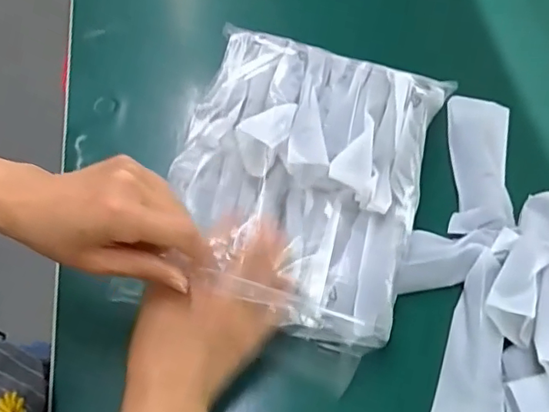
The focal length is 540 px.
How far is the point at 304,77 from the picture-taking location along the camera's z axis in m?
0.471

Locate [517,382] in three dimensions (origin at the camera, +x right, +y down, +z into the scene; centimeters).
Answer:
(17.8, 12.9, 39.2)

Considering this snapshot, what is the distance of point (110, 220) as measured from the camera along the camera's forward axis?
0.307 meters

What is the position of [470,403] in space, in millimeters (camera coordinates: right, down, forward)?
(141, 142, 386)

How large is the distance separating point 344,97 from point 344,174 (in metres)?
0.084

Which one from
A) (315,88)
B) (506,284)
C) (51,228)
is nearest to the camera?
(51,228)

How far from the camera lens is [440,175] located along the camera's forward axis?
50.2 cm

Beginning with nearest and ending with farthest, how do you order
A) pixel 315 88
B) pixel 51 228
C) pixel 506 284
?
pixel 51 228 → pixel 506 284 → pixel 315 88

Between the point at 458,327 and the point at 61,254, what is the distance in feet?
1.007

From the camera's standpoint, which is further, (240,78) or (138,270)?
(240,78)

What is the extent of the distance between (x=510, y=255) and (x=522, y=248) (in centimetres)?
1.2

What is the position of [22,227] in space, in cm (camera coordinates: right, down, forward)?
(-15.3, 1.3, 32.6)

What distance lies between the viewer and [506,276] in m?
0.419

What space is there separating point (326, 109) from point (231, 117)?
8.6cm

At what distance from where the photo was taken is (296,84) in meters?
0.473

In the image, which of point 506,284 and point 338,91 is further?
point 338,91

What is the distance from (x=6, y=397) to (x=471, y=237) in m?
0.371

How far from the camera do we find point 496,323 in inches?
16.04

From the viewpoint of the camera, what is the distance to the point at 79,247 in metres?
0.316

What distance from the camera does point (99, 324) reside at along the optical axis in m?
0.496

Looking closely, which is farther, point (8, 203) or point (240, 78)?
point (240, 78)

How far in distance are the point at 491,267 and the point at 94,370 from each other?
1.160ft

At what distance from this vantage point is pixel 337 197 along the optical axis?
0.456 metres
